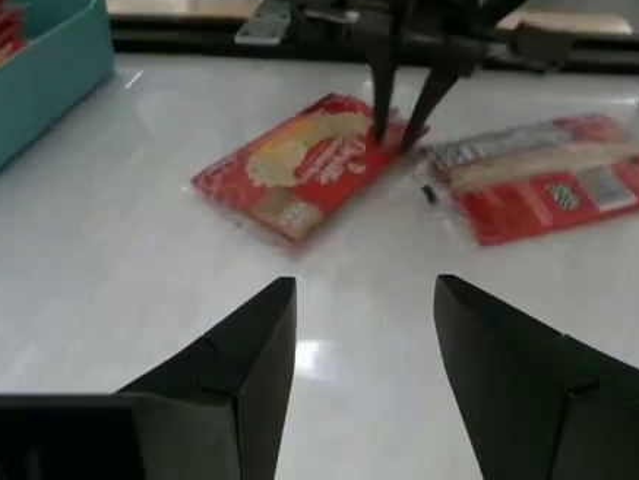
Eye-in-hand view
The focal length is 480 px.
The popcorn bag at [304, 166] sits twenty-four centimetres from the gripper's fingertips.
